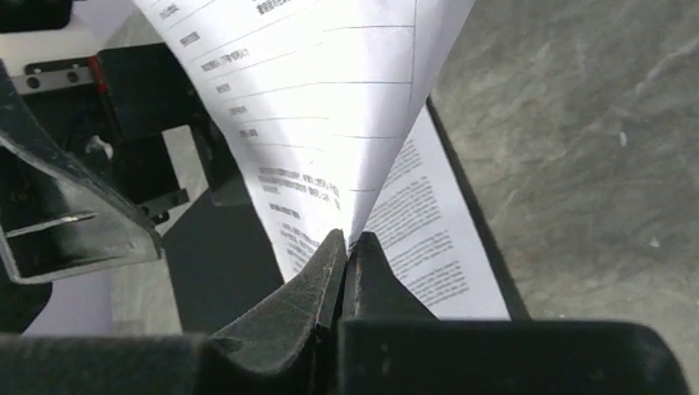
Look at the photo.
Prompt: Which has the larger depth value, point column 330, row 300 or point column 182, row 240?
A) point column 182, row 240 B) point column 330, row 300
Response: A)

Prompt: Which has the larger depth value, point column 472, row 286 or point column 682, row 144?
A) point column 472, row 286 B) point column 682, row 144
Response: A)

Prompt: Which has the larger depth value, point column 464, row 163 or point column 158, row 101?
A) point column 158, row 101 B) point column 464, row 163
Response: B)

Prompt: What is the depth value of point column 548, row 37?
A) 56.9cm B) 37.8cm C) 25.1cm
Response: B)

